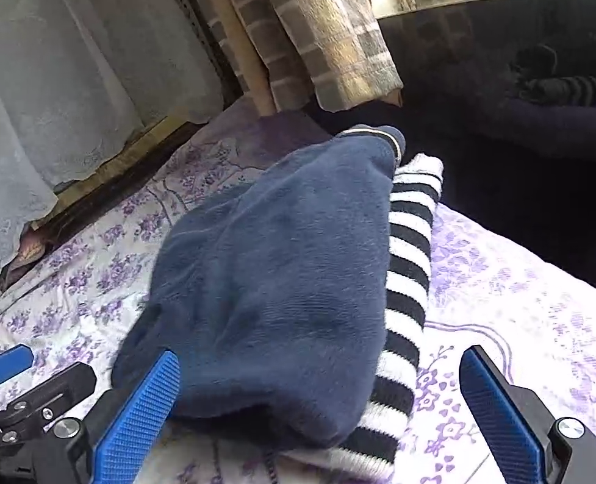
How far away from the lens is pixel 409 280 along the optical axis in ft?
0.781

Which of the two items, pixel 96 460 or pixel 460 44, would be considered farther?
pixel 460 44

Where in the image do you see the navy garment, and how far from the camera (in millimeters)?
(270, 284), 190 millimeters

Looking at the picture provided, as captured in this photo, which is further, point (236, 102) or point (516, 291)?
point (236, 102)

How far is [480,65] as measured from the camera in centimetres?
42.0

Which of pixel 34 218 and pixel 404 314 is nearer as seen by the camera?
pixel 404 314

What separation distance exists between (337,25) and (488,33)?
18.7 cm

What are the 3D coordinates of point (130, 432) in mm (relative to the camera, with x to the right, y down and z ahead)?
(-42, 47, 78)

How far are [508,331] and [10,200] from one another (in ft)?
2.973

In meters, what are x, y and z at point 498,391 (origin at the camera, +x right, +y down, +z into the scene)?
(0.052, 0.039, 0.083)

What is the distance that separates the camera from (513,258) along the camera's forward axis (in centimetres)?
24.9

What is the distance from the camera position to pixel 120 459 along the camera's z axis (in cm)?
7.0

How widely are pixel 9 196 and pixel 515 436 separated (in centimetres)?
91.5

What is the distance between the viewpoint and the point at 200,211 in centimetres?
31.3

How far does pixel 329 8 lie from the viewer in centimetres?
34.8

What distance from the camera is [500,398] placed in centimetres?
8.0

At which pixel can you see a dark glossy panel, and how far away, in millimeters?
(563, 126), 365 millimeters

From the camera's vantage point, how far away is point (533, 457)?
0.059m

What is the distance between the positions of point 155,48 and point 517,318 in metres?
0.860
